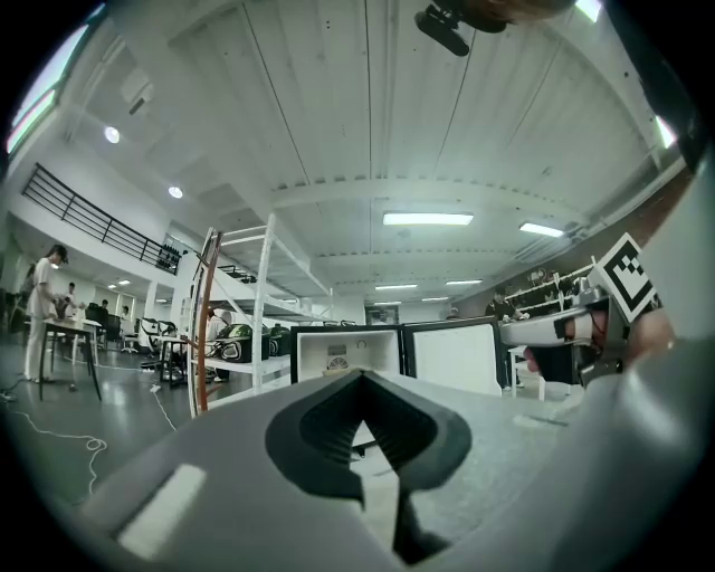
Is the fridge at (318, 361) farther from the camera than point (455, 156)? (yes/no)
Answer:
no
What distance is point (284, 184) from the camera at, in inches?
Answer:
Approximately 67.6 in.
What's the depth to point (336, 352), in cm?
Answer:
It's roughly 72.8 cm from the lens.
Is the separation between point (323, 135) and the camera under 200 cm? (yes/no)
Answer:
yes
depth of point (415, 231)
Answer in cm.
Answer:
About 275.0 cm.
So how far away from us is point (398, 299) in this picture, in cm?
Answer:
About 491.7 cm.
